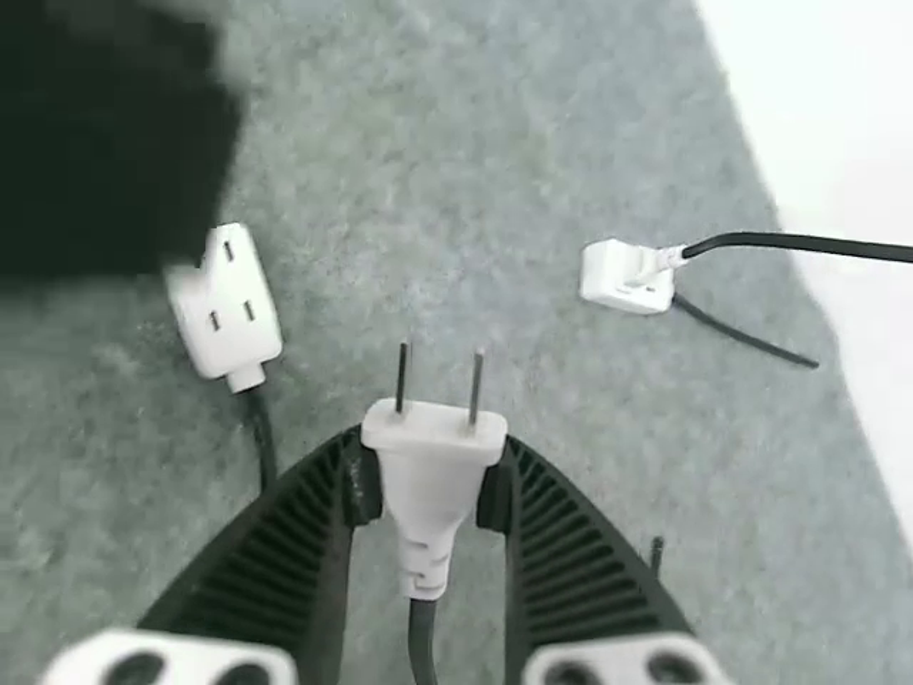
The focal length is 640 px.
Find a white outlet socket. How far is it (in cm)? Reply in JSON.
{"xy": [221, 303], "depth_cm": 22.3}
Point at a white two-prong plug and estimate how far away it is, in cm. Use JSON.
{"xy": [430, 447], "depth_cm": 11.4}
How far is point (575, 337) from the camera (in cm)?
33.1
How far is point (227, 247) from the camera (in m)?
0.226
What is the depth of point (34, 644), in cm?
20.3
